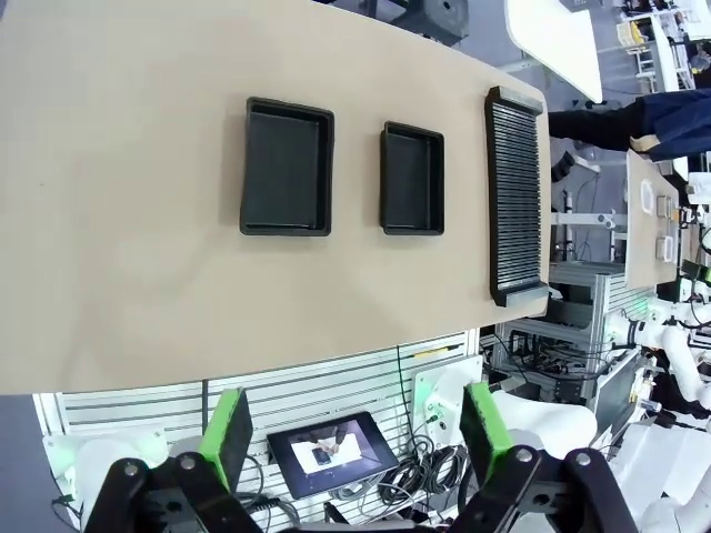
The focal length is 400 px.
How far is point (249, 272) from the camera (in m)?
0.560
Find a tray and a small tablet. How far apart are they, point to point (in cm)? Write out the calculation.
Tray: at (290, 136), depth ≈ 57.0 cm
Small tablet: at (331, 454), depth ≈ 75.2 cm
Gap across the image ≈ 57.4 cm
Depth gap = 75.2 - 57.0 = 18.2 cm
Distance = √(gap across the image² + depth gap²) = √(57.4² + 18.2²) = 60.2 cm
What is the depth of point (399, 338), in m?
0.726
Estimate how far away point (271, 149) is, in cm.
55.7
